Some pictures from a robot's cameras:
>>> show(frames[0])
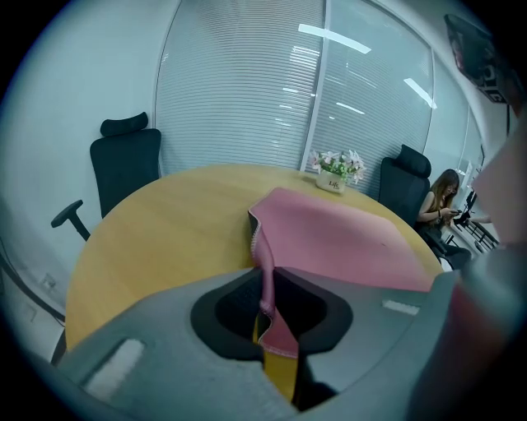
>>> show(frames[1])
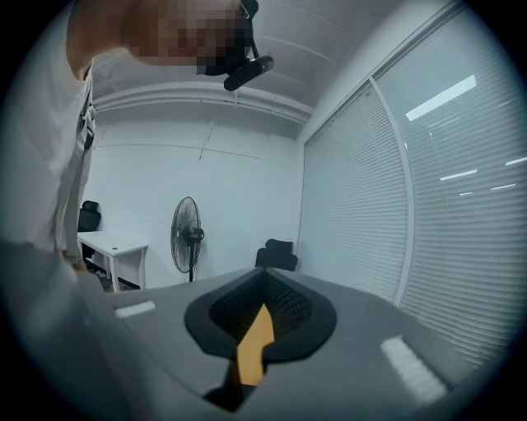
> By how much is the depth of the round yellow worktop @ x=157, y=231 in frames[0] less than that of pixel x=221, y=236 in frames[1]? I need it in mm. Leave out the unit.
1298
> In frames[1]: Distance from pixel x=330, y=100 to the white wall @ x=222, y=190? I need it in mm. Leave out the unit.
1605
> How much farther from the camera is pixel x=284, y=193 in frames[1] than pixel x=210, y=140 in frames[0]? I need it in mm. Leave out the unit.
973
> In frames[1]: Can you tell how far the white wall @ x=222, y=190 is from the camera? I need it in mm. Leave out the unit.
1534
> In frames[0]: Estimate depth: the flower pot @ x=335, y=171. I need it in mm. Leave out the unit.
436
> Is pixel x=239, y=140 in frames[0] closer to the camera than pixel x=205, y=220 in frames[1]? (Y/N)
Y
